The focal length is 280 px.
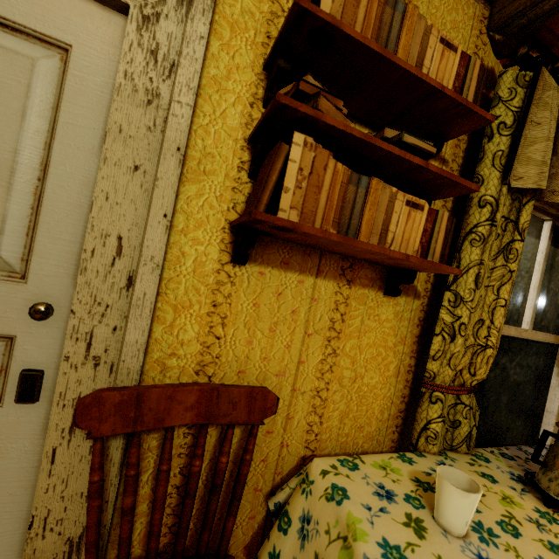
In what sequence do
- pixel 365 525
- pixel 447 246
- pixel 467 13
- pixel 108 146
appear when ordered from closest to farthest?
pixel 365 525 → pixel 108 146 → pixel 447 246 → pixel 467 13

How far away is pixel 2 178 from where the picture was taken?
2.56 ft

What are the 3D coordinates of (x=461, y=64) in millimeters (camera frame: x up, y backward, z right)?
(742, -963, 628)

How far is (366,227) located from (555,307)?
5.97 feet

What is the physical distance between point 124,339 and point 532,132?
1755mm

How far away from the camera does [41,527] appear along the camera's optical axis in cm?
84

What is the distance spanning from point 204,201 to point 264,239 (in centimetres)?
24

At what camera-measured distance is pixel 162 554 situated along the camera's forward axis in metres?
0.98

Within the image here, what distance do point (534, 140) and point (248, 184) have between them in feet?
3.99

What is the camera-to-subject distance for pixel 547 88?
1169 millimetres

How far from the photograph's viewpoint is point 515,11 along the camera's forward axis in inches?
47.4

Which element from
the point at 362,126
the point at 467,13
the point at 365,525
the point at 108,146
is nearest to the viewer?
the point at 365,525

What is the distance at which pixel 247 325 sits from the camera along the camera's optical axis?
3.34 feet

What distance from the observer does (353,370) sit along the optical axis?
1203 millimetres

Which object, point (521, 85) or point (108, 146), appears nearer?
point (108, 146)

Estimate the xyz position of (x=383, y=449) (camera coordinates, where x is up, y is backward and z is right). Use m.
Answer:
(-0.79, -1.30, 0.49)

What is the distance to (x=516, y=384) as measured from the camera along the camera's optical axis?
1727mm

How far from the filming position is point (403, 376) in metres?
1.31

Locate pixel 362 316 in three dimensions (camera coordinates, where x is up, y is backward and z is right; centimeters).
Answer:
(-16, -120, 36)

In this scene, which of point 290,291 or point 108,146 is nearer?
point 108,146

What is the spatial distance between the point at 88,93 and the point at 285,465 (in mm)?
1462

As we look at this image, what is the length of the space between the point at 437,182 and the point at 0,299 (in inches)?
56.1
